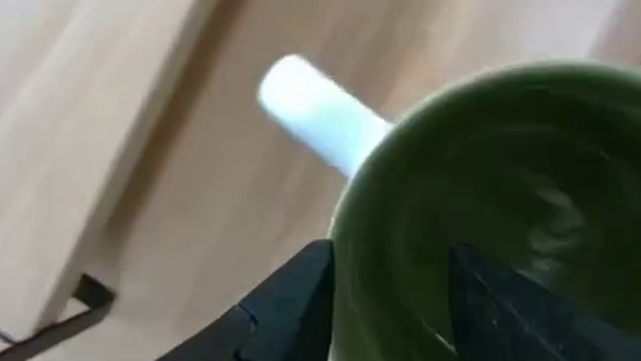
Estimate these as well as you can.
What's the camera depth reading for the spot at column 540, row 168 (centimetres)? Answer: 13.0 centimeters
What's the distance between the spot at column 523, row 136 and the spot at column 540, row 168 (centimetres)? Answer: 1.0 centimeters
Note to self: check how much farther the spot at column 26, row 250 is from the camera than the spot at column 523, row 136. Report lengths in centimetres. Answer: 3.9 centimeters
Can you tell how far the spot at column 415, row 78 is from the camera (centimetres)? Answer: 18.5 centimeters
